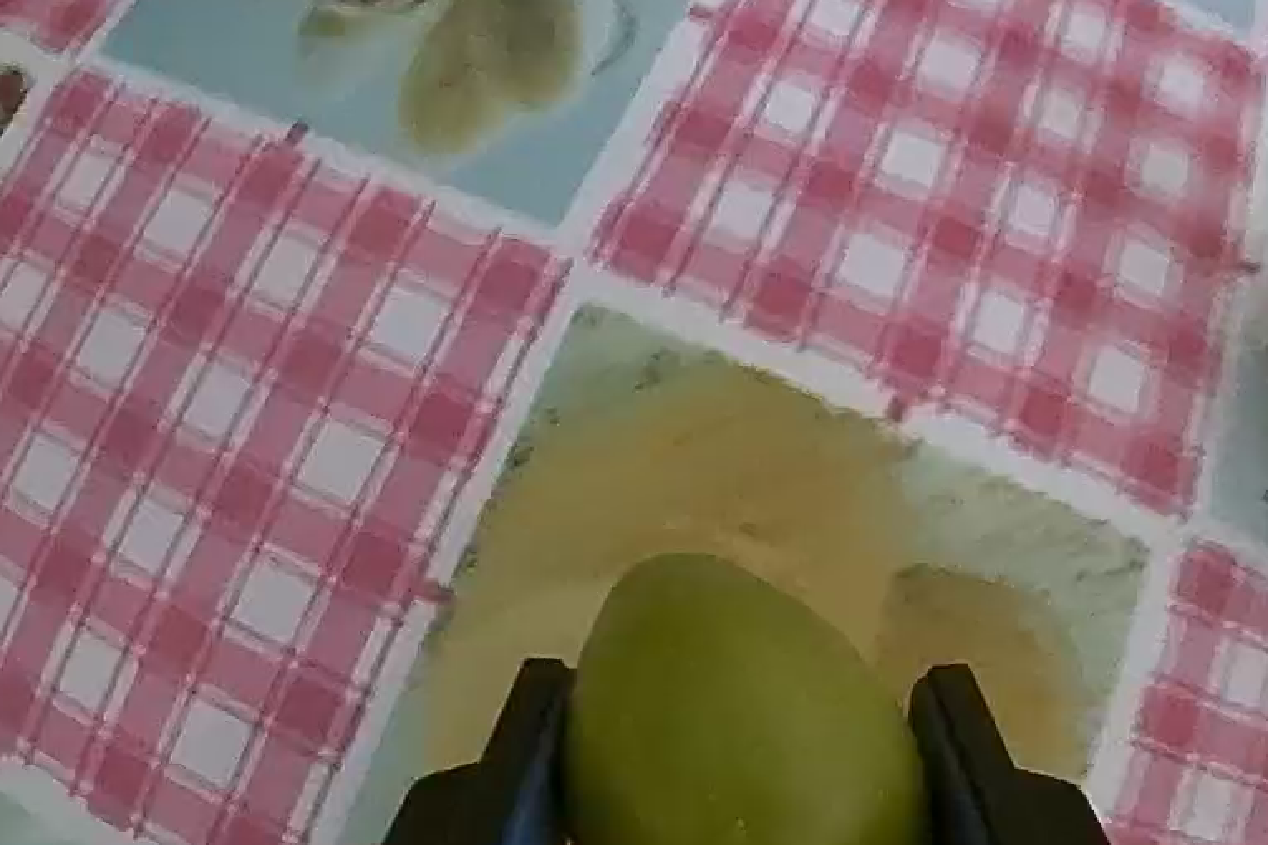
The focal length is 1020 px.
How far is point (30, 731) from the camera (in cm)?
13.8
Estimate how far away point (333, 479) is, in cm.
15.8
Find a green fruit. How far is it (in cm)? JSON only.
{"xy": [738, 767], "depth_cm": 8.9}
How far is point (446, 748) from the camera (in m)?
0.149
